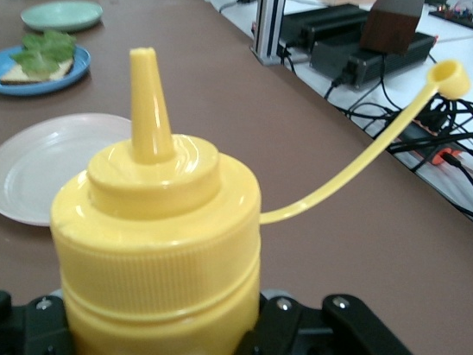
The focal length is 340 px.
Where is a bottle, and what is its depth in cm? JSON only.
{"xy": [155, 229], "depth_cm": 7.6}
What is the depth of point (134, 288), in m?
0.074
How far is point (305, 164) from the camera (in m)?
0.435
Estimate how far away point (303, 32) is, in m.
0.713
